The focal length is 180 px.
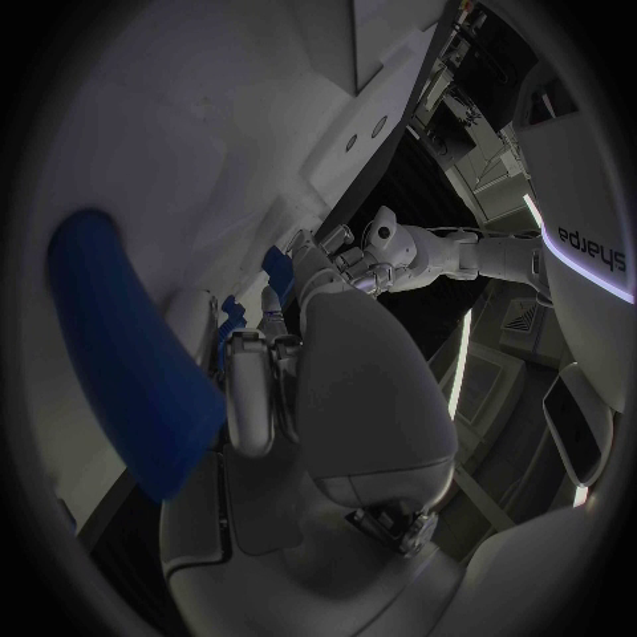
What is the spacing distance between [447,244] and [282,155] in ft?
1.620

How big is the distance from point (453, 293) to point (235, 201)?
1628mm

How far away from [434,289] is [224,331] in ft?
5.062

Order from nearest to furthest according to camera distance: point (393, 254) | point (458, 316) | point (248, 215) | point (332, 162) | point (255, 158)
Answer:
point (255, 158), point (248, 215), point (332, 162), point (393, 254), point (458, 316)

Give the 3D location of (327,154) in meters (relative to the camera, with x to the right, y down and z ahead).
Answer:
(0.009, -0.087, 0.100)

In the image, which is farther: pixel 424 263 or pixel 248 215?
pixel 424 263

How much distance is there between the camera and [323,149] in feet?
0.323

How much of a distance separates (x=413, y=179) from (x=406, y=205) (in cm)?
19.0

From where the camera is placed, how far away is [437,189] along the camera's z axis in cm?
113.6

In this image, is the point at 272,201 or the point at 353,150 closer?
the point at 272,201

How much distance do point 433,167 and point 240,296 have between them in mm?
1730

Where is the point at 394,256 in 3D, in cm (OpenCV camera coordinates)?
(14.7, -8.8, 29.8)

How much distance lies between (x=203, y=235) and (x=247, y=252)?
0.052 m

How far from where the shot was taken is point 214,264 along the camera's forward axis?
3.60 inches

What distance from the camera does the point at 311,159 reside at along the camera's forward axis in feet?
0.336

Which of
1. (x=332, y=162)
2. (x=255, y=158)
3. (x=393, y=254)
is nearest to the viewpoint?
(x=255, y=158)

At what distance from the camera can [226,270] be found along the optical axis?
0.108 meters

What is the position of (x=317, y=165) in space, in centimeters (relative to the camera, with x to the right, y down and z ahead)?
(0.3, -8.2, 10.3)

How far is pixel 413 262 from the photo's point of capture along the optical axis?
1.143 feet

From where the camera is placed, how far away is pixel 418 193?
1223 millimetres

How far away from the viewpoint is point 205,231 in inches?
2.68

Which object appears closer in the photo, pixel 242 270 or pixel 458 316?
pixel 242 270

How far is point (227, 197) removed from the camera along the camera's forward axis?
0.221ft
